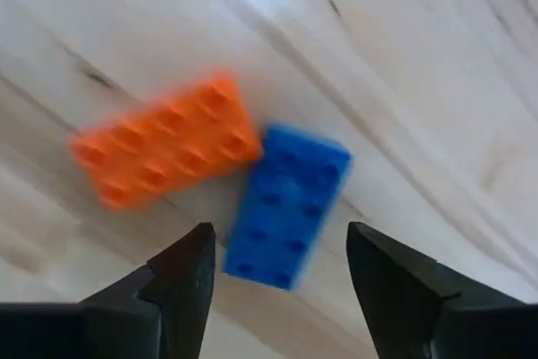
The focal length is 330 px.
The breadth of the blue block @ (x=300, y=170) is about 3.2 centimeters.
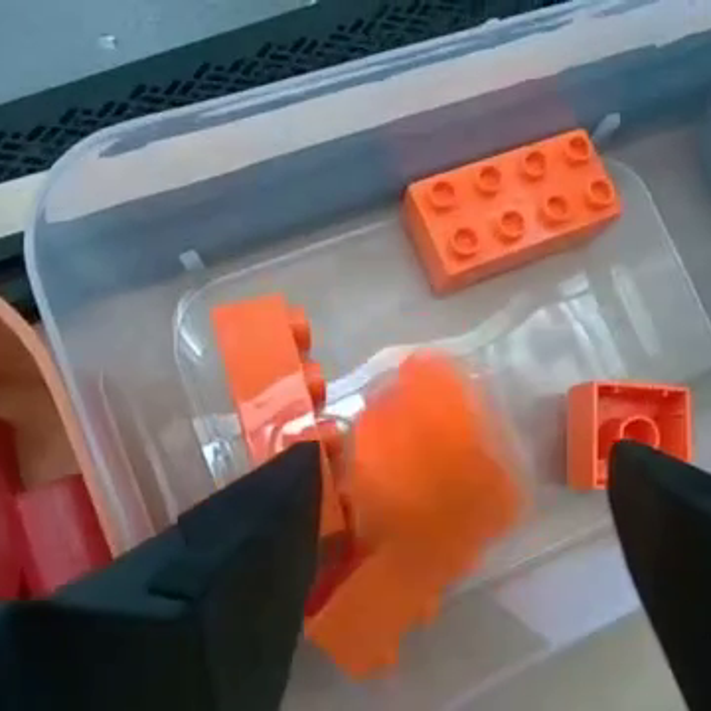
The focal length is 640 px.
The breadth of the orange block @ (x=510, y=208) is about 3.4 centimeters.
